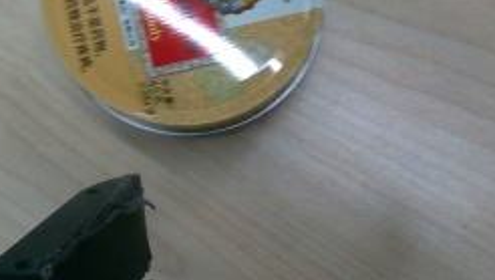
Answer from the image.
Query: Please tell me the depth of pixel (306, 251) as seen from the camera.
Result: About 12.4 cm from the camera.
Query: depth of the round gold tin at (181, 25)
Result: 11.2 cm, roughly.
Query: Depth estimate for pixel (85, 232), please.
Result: Maybe 7.1 cm.
